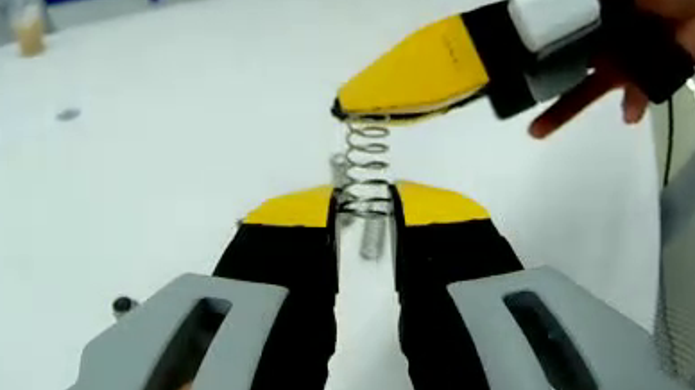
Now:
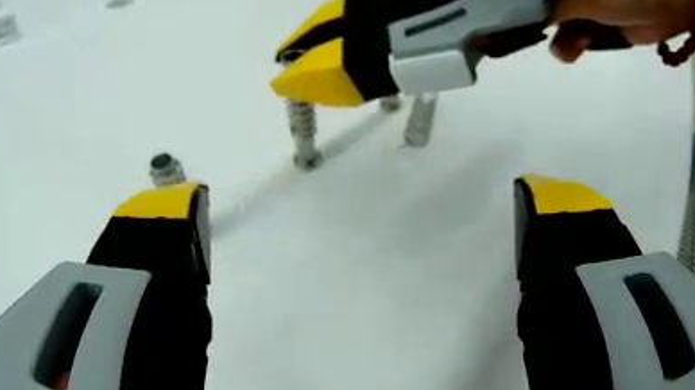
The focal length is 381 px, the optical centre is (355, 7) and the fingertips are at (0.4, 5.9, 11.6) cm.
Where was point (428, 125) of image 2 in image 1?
[382, 239]
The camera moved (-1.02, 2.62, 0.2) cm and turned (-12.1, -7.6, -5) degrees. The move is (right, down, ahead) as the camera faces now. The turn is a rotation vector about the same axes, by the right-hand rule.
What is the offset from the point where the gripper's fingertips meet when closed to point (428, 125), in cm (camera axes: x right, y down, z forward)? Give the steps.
Same point in image 1: (382, 239)
Lens distortion: too large to triangulate
Depth by eye ~ 24.3 cm
Right of the camera ~ 4.9 cm
Down from the camera ~ 7.9 cm
From the fingertips = (right, down, depth) - fingertips = (4.9, 7.9, 24.3) - (0.4, 5.9, 11.6) = (4.5, 2.0, 12.7) cm
Between the fingers? no
